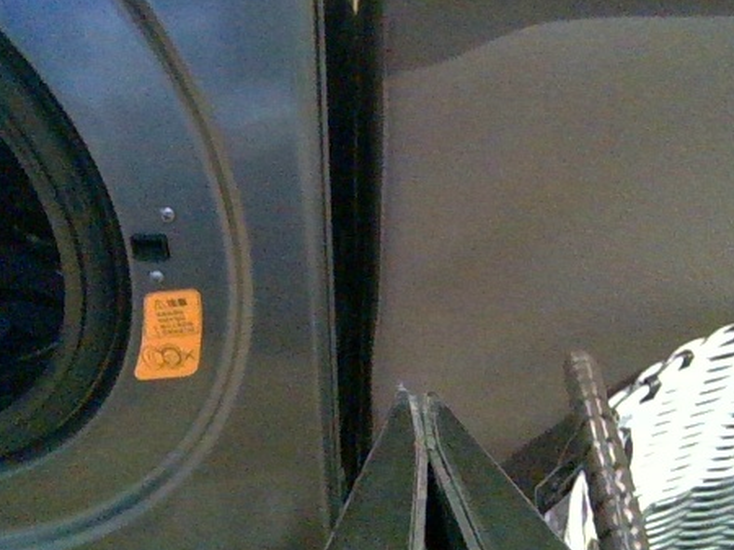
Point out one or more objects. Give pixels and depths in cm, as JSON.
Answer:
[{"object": "cabinet", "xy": [610, 157], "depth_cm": 30.3}, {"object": "washing machine", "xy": [237, 59], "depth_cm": 25.8}]

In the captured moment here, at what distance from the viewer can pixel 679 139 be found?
29.9cm

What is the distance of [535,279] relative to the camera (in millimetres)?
344

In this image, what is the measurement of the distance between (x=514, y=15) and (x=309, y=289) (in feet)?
0.517

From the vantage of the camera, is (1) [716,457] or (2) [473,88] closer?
(2) [473,88]

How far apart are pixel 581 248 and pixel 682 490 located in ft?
0.613

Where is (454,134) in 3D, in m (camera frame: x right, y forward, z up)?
(0.040, 0.299, 0.065)

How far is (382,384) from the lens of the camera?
39.6 centimetres

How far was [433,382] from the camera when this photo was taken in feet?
1.280

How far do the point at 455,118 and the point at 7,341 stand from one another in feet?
1.191

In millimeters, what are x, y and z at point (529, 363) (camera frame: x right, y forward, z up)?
(93, 378, -51)

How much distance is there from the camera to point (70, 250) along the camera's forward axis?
1.054 feet

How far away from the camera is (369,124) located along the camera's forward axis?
1.010 feet

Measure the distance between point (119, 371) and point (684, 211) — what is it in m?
0.310

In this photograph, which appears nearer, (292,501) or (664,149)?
(664,149)

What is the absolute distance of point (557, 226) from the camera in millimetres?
325

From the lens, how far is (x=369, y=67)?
11.50 inches
